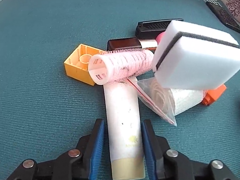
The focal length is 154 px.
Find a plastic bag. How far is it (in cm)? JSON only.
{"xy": [165, 96], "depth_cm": 11.6}
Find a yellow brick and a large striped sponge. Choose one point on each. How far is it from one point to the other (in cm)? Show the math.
Yellow brick: at (78, 66), depth: about 14.1 cm
Large striped sponge: at (198, 61), depth: about 8.6 cm
Gap in the image plane: about 8.8 cm
Depth gap = 14.1 - 8.6 = 5.5 cm
Straight-line distance = sqrt(gap in the image plane^2 + depth gap^2) = sqrt(8.8^2 + 5.5^2) = 10.4 cm
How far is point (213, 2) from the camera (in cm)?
43.1
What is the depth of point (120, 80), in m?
0.130
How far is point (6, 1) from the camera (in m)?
0.273
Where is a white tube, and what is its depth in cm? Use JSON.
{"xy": [122, 114], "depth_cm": 11.5}
